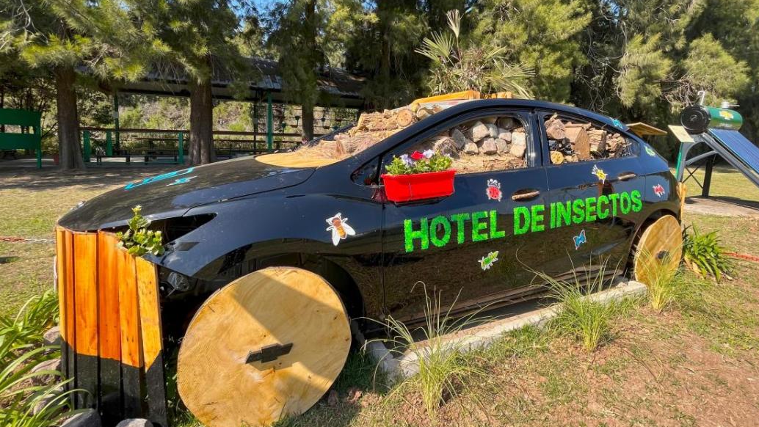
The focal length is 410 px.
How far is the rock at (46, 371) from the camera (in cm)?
203.5
